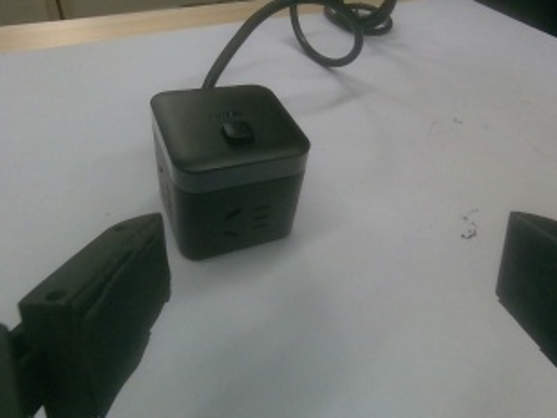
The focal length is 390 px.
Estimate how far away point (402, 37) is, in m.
0.432
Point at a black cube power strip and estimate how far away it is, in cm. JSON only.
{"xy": [232, 142], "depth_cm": 16.1}
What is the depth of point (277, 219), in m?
0.191
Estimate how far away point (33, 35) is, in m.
0.356
